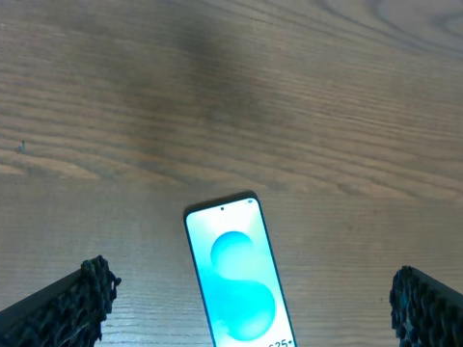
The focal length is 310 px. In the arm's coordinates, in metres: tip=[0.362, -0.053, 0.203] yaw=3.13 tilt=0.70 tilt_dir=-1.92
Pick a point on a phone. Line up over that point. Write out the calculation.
Phone: pixel (248, 319)
Spot straight below the gripper: (188, 251)
Error right in the image ≈ 0.057 m
Error up in the image ≈ -0.061 m
Image right, in the arm's axes = (cos(yaw), sin(yaw)) = (cos(3.13), sin(3.13)) = (-1.000, 0.012)
Image up, in the arm's axes = (-sin(yaw), cos(yaw)) = (-0.012, -1.000)
Move = error right × image right + error up × image up = 0.057 × (-1.000, 0.012) + (-0.061) × (-0.012, -1.000) = (-0.056, 0.062) m
New position = tip + move = (0.362, -0.053) + (-0.056, 0.062) = (0.306, 0.009) m
Distance to move = √((-0.056)² + 0.062²) = 0.084 m
Lined up before the move (within 0.02 m)? 0.084 ≥ 0.02, so no
